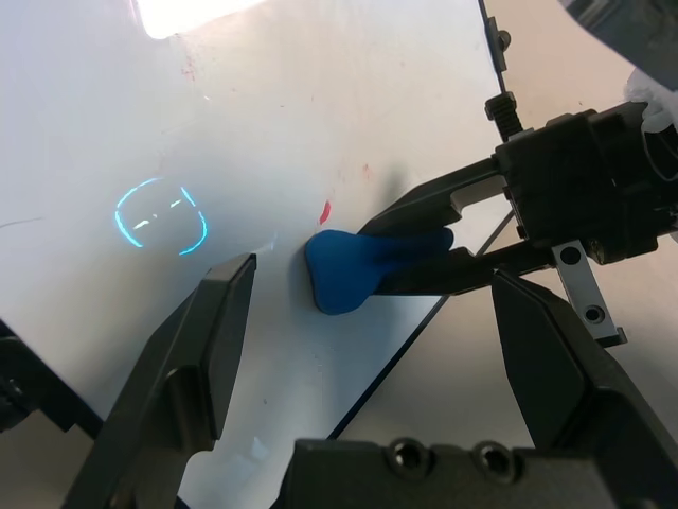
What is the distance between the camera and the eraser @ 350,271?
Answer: 0.206m.
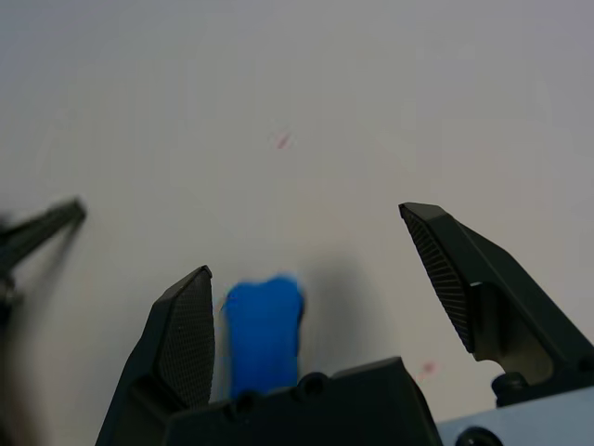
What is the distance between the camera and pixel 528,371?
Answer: 0.071m.
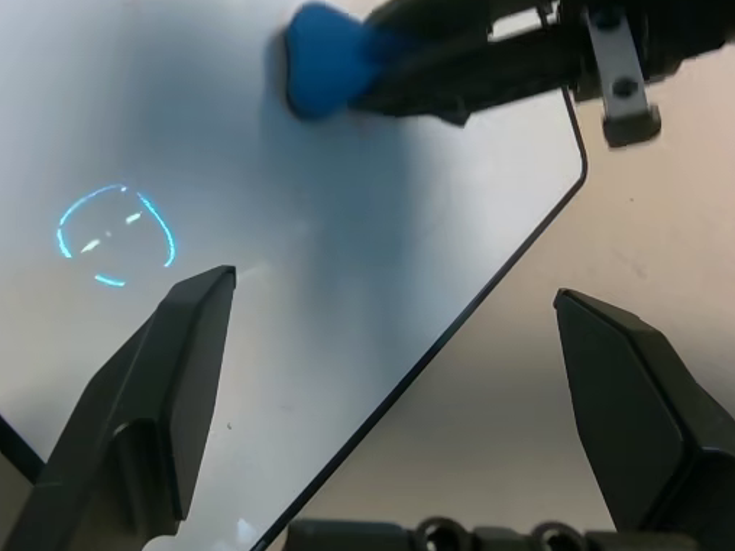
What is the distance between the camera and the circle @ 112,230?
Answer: 0.171m.
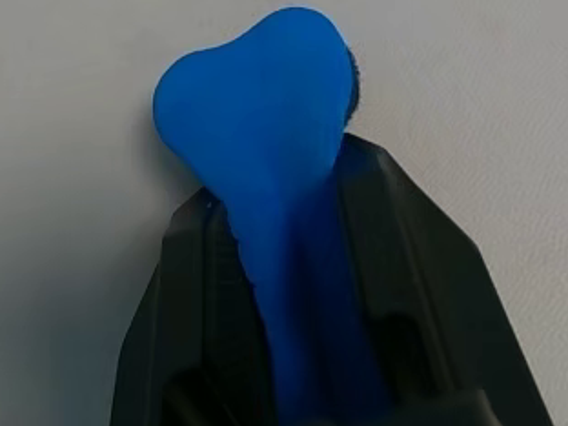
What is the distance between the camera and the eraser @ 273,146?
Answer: 0.122m.
